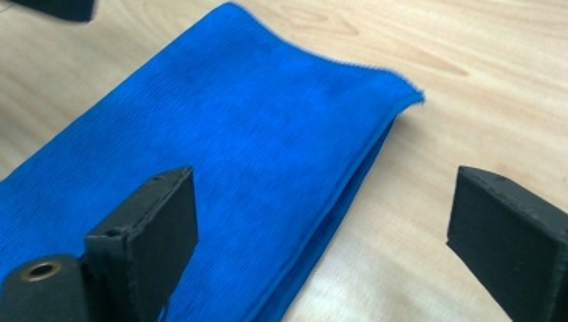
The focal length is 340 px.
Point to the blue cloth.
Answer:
[220, 156]

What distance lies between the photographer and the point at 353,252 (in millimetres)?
147

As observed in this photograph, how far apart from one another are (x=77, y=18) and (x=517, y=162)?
0.20 m

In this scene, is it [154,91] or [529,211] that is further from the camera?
[154,91]

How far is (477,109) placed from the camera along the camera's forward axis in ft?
0.59

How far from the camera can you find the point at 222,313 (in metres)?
0.13

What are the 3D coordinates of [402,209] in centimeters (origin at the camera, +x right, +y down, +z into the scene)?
(5.5, 2.2, 15.5)

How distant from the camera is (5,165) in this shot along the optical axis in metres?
0.19

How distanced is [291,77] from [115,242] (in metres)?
0.15

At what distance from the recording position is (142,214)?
7.2 cm

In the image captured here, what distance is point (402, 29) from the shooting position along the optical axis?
221mm

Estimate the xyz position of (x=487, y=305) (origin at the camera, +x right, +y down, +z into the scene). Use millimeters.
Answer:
(80, 57, 131)

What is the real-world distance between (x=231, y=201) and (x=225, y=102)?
0.06 metres

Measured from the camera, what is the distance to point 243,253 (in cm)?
14.3

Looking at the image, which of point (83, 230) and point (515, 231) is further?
point (83, 230)

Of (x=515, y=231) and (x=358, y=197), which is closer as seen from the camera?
(x=515, y=231)

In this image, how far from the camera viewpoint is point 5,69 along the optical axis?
23.3 cm

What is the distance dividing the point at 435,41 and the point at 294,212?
0.15m
